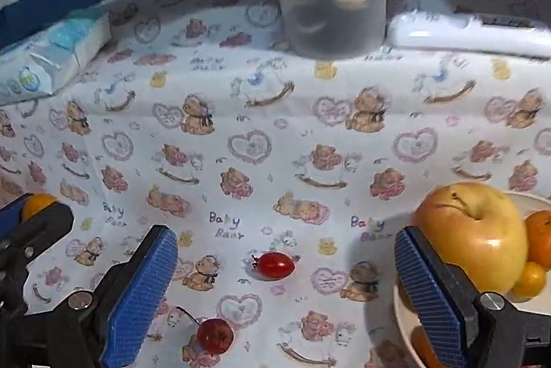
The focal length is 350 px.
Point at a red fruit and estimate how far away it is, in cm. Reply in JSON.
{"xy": [272, 265], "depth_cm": 25.8}
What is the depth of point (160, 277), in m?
0.09
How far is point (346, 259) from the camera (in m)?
0.27
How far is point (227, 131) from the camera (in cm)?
27.6
